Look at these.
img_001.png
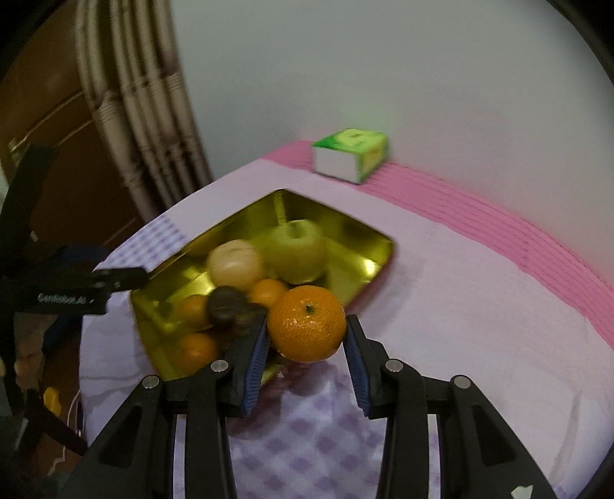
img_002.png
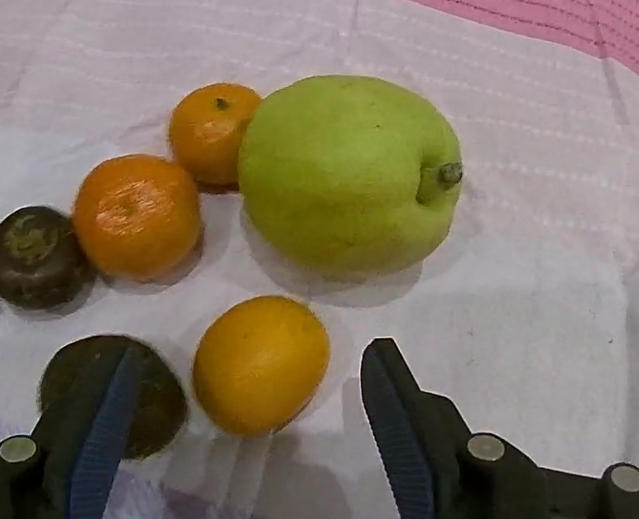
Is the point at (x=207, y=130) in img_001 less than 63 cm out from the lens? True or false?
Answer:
false
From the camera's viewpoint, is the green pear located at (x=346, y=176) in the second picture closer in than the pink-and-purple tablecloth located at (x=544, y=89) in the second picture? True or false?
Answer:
true
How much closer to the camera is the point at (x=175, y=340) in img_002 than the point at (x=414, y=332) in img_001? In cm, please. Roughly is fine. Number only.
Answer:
4
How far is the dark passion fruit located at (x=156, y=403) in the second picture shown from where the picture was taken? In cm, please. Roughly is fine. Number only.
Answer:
13
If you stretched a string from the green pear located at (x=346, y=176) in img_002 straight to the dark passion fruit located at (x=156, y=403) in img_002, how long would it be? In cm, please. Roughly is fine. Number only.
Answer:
8
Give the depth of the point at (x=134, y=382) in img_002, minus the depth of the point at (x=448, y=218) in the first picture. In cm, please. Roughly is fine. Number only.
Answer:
-20
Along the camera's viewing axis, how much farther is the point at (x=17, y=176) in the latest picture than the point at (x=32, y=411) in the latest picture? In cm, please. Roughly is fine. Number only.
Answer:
3
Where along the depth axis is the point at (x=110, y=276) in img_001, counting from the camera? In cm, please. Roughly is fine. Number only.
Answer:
12
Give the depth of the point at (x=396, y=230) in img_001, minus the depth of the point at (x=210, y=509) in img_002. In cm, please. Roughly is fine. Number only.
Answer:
16
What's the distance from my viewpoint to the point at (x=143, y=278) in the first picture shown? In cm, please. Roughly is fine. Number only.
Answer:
16
